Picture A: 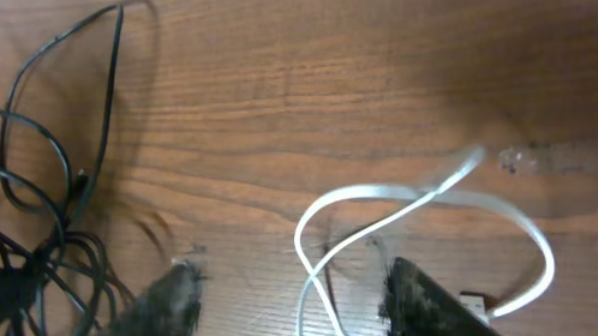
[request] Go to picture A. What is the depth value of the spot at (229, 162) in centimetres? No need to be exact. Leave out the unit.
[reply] 28
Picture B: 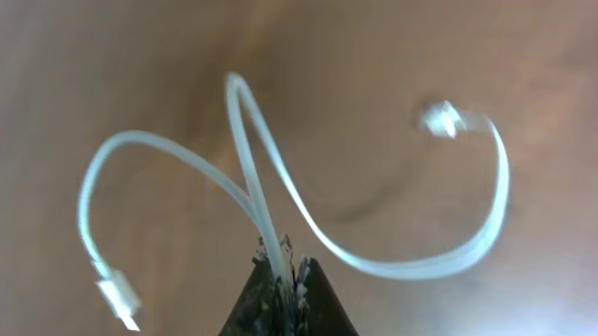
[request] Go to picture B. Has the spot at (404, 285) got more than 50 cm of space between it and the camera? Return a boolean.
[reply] false
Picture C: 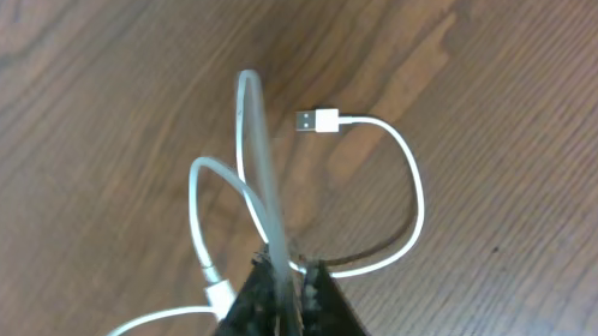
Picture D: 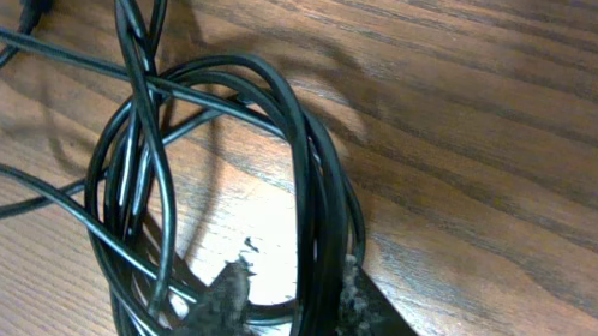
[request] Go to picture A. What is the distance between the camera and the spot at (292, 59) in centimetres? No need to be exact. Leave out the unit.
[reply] 26
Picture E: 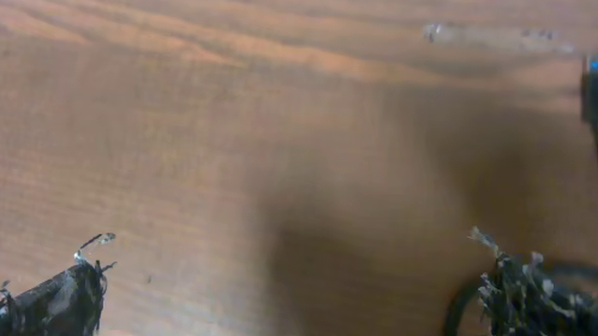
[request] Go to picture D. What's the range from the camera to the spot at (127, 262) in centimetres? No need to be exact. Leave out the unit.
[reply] 14
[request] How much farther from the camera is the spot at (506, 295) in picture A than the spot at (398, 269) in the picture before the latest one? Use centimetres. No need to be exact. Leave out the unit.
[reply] 8
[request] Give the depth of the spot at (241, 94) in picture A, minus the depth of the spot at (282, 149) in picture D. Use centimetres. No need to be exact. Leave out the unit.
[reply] 14
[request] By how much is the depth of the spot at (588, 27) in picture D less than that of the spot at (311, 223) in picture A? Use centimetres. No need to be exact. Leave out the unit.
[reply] 13
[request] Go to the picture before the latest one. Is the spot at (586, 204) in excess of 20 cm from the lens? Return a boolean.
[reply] false
